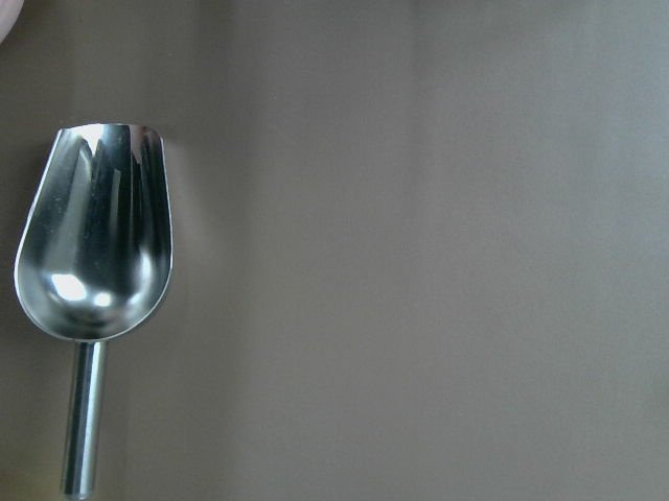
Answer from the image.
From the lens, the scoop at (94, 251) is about 12.7 inches away.
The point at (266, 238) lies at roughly 13.6 inches from the camera.
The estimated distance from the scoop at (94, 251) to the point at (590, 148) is 13.9 inches.
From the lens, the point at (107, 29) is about 13.3 inches away.
